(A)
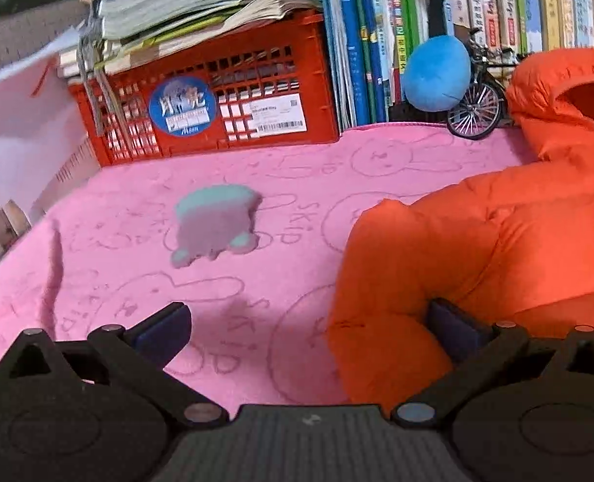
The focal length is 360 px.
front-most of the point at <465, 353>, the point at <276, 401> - The point at <465, 353>
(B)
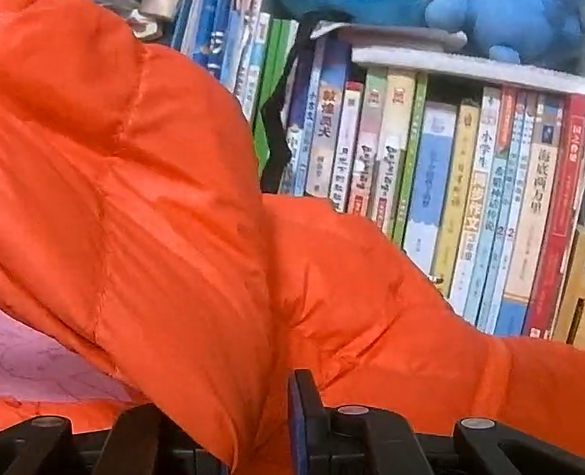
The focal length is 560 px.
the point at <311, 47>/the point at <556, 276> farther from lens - The point at <311, 47>
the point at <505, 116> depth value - 42.7 cm
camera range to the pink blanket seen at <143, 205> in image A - 33.2 cm
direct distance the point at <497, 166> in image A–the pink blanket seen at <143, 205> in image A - 32.4 cm
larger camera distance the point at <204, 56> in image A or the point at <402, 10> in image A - The point at <204, 56> in image A
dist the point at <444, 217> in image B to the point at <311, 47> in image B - 18.1 cm
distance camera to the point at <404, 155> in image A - 31.0 cm
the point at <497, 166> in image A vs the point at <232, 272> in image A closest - The point at <232, 272> in image A
